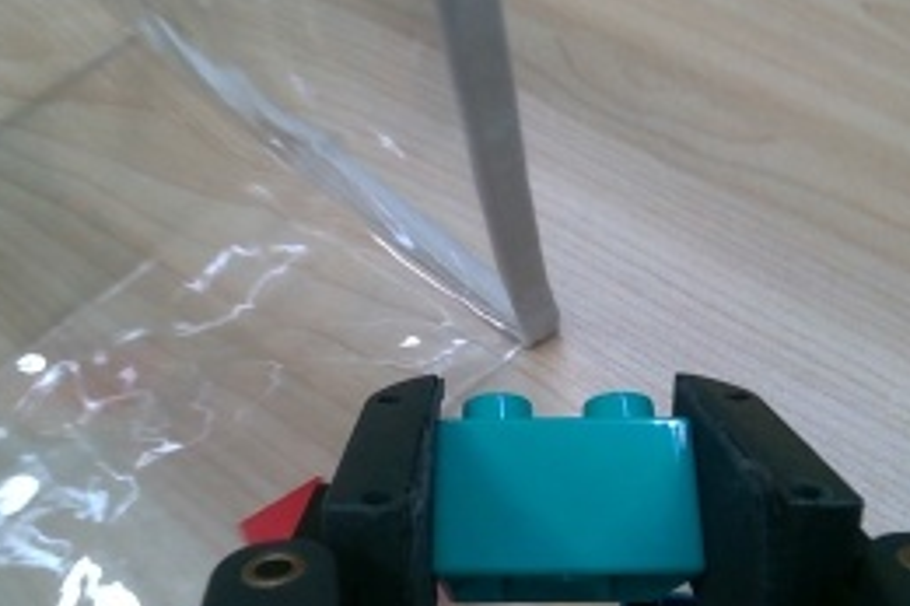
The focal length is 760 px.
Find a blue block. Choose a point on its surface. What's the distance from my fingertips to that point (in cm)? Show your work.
Where the fingertips would meet: pixel (552, 426), depth ≈ 11.2 cm
Blue block: pixel (568, 509), depth ≈ 9.0 cm
Forward = object depth - fingertip depth = 9.0 - 11.2 = -2.2 cm
Right of the fingertips ≈ 0.0 cm
Down from the fingertips ≈ 0.9 cm
Distance = √(forward² + right² + down²) = √((-2.2)² + 0.0² + 0.9²) = 2.4 cm
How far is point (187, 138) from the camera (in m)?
0.24
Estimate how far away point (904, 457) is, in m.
0.17
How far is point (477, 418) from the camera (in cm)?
9.6
